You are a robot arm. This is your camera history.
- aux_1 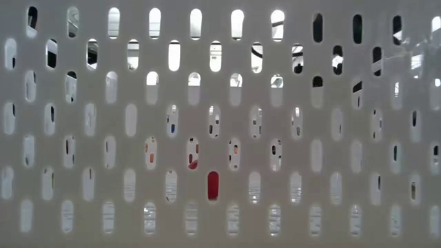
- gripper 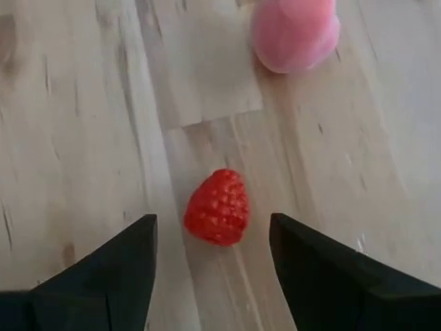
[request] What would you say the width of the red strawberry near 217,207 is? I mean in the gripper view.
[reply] 0.02 m
